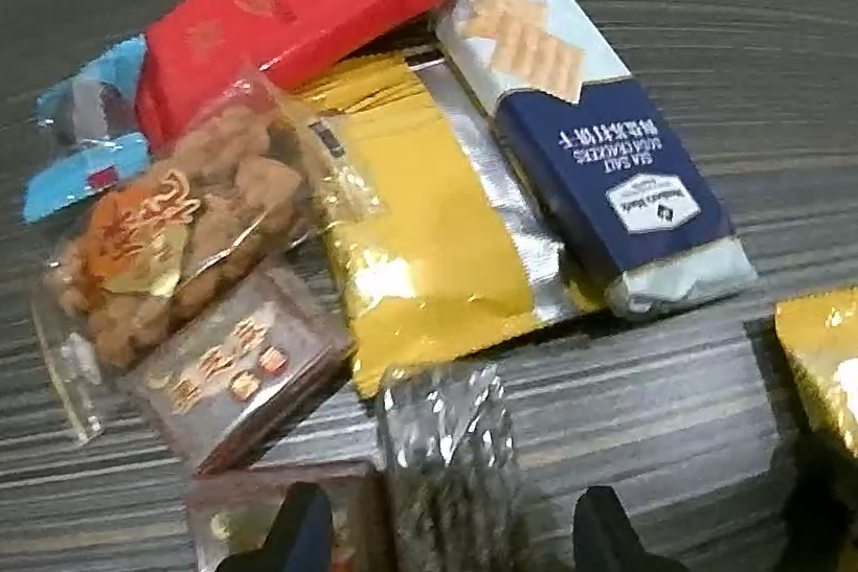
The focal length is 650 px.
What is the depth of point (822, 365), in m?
0.164
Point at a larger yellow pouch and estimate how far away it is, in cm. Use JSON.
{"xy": [435, 221], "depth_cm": 18.3}
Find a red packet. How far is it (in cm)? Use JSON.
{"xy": [289, 12], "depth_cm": 18.3}
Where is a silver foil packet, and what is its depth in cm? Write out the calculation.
Location: (452, 493)
Edge pixels: (391, 513), (522, 492)
Apparent span = √((522 - 391)² + (513 - 492)²) = 133 px
True span ≈ 3.1 cm
Depth = focal length · true span / apparent span = 650 · 3.1 / 133 = 15.2 cm
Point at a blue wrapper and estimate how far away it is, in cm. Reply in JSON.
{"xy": [80, 147], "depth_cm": 17.3}
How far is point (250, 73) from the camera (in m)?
0.178
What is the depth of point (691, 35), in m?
0.222
